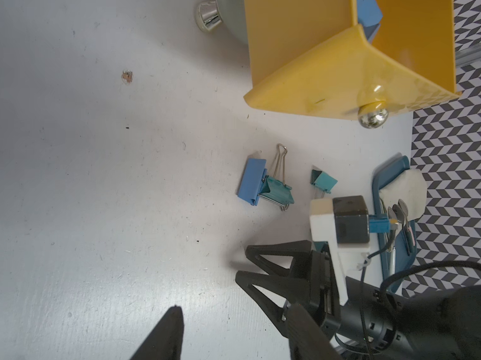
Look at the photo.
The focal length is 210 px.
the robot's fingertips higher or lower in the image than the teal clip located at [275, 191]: lower
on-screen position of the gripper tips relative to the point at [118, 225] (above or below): below
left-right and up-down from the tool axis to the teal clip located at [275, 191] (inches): 2.8 to the right, then 1.8 down
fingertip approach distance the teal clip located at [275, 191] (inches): 7.8
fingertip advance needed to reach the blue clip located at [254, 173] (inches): 7.5
